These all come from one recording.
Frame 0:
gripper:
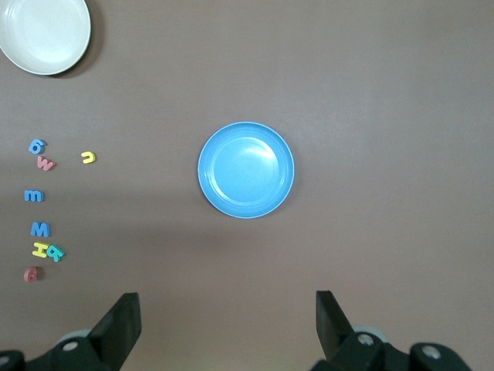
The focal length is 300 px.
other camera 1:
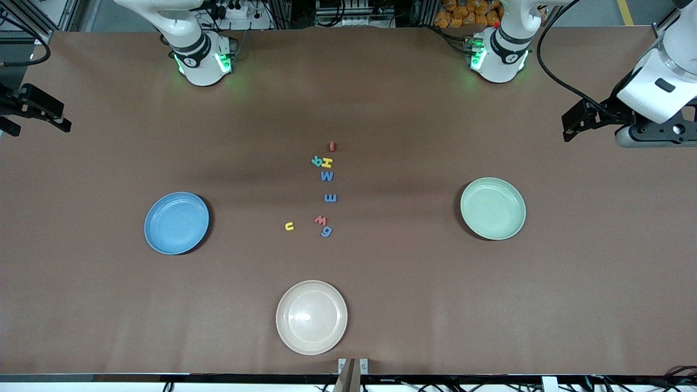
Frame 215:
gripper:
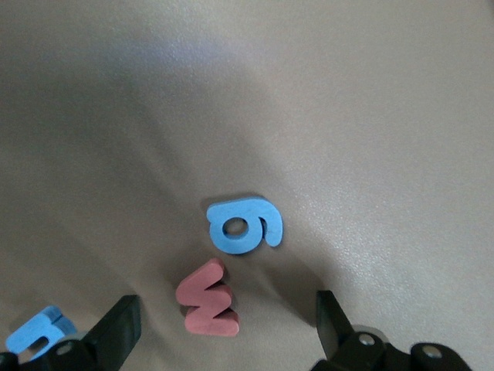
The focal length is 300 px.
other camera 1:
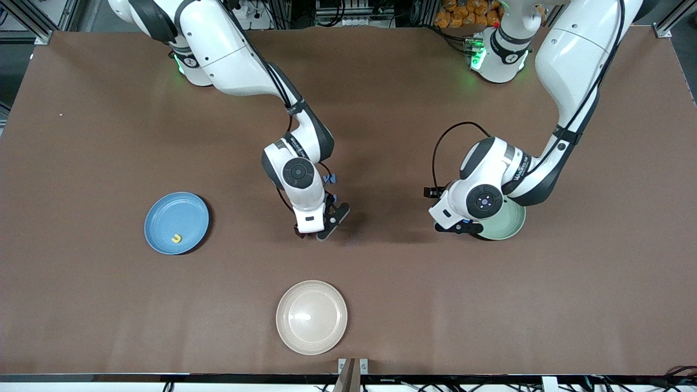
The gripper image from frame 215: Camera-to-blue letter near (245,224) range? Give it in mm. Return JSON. {"answer_mm": 141}
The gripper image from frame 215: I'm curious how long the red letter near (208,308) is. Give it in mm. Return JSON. {"answer_mm": 32}
